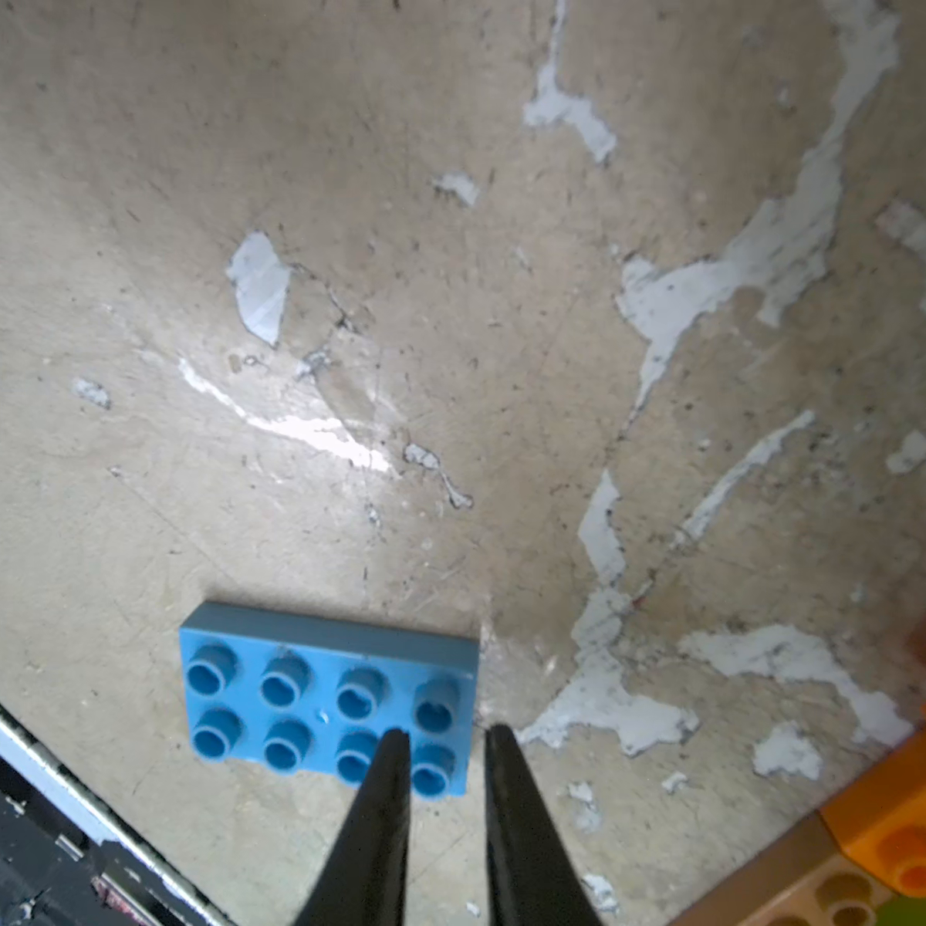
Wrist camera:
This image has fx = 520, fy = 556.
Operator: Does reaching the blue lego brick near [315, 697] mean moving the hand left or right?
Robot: left
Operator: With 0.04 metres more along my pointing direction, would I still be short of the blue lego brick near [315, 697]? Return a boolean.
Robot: False
